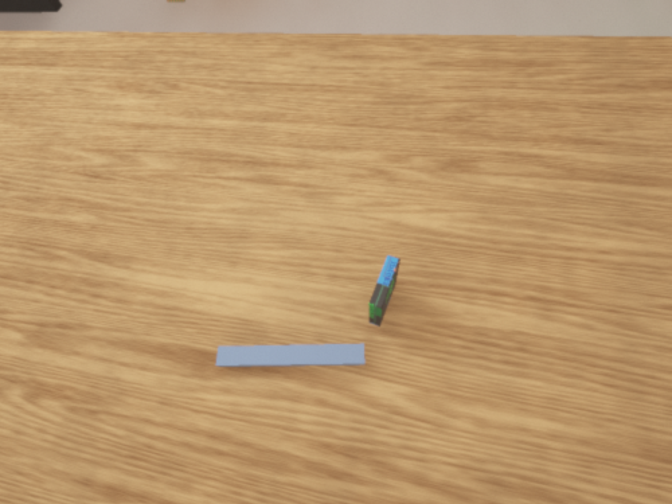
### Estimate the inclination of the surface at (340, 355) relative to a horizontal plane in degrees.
0°

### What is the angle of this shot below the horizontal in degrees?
64°

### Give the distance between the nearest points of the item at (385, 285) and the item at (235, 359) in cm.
2 cm

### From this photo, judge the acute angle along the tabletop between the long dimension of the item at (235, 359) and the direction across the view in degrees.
0°

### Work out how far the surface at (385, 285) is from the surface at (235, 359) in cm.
16 cm

